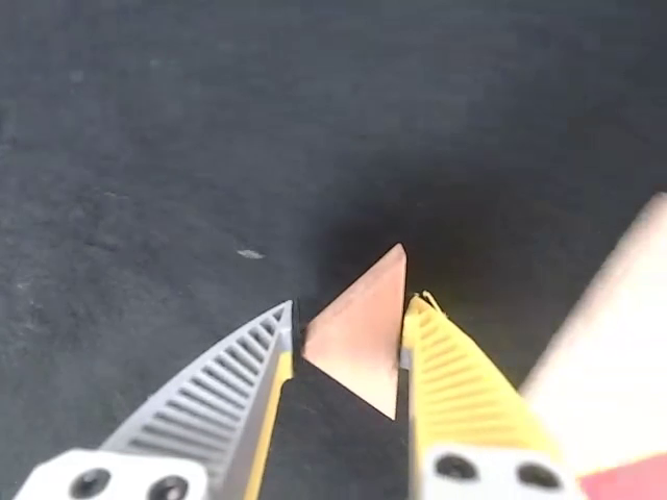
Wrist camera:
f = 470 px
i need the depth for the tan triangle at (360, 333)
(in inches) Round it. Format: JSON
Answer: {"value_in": 5}
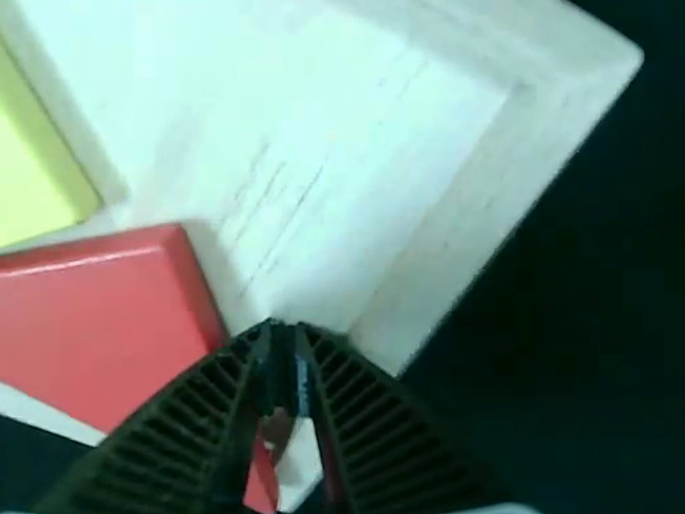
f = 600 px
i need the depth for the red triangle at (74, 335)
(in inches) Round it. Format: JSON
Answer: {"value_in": 5}
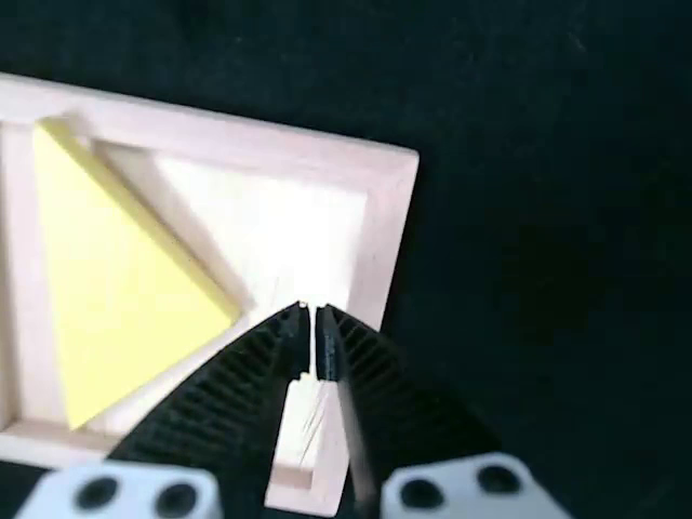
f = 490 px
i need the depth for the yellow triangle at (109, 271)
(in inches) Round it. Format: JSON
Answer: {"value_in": 6}
